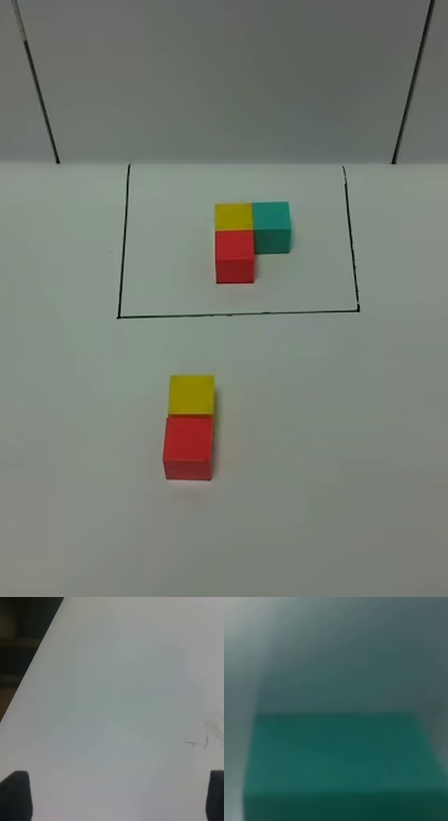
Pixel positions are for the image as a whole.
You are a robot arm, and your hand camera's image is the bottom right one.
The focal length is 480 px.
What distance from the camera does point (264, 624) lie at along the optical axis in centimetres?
11.7

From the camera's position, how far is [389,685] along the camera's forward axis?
0.126m

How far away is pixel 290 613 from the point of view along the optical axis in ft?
0.383

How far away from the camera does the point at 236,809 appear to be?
137 millimetres

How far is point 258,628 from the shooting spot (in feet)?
0.384

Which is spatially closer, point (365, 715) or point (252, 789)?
point (252, 789)

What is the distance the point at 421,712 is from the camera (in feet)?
0.424

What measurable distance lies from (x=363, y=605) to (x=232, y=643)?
3.4 centimetres

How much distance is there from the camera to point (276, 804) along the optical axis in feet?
0.305

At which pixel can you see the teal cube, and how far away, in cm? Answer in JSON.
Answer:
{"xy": [347, 812], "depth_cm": 9.5}

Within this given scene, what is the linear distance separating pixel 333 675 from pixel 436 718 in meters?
0.031

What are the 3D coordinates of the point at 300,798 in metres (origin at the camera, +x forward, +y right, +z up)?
(0.093, -0.007, -0.017)

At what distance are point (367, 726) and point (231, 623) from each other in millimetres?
43

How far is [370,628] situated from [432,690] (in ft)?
0.079

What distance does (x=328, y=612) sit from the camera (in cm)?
11.7

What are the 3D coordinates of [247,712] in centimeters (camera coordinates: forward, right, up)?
(12.6, -2.3, -0.1)
